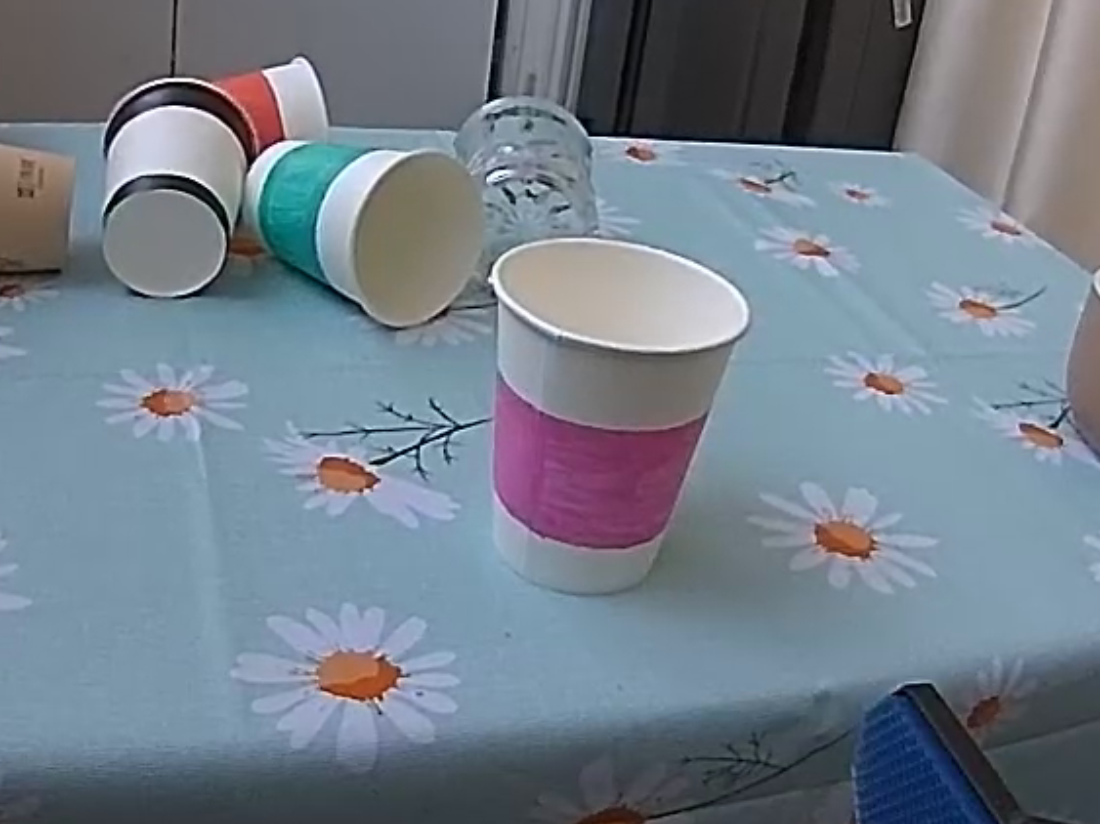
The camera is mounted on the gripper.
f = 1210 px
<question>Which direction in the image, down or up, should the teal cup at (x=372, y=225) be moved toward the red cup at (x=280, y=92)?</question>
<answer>Up</answer>
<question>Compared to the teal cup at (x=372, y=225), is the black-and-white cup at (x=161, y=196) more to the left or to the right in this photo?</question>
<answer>Left</answer>
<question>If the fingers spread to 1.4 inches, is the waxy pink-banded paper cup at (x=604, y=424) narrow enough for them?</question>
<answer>Nope</answer>
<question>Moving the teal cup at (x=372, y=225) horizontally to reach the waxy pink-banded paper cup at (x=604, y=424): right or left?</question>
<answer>Right</answer>
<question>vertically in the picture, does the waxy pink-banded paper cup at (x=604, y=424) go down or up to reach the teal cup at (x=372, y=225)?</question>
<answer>Up</answer>
